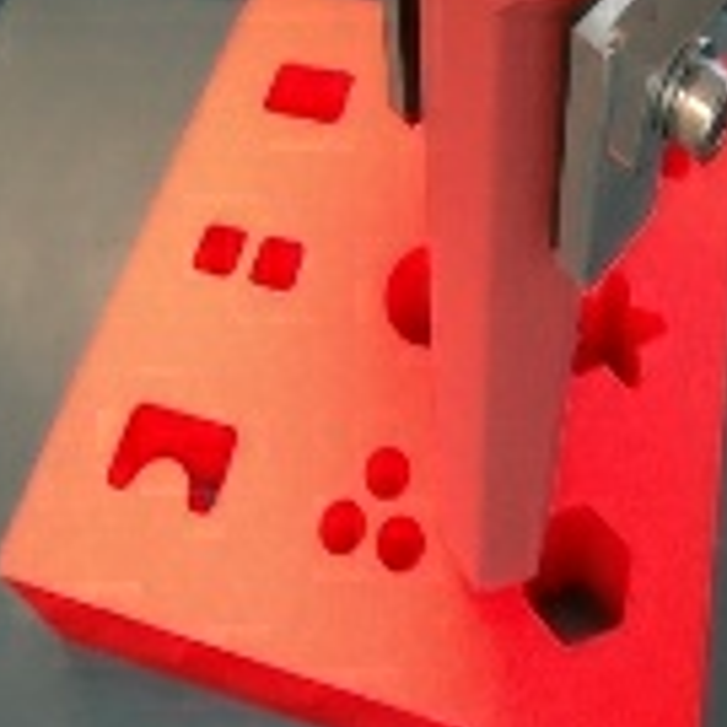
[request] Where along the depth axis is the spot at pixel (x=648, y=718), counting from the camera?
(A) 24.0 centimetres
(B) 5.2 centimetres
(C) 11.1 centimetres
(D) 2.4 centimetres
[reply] A
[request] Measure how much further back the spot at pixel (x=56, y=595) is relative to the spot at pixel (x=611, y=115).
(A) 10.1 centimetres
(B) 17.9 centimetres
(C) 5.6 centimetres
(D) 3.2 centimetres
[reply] B
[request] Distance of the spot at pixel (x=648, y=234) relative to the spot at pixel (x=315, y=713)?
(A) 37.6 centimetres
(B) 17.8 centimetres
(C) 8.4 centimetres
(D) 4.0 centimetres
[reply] B
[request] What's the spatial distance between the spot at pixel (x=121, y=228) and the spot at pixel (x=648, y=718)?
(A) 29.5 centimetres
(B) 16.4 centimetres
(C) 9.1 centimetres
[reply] A
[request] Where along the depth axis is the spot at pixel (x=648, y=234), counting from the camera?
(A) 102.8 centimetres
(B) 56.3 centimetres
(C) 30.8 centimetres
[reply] C
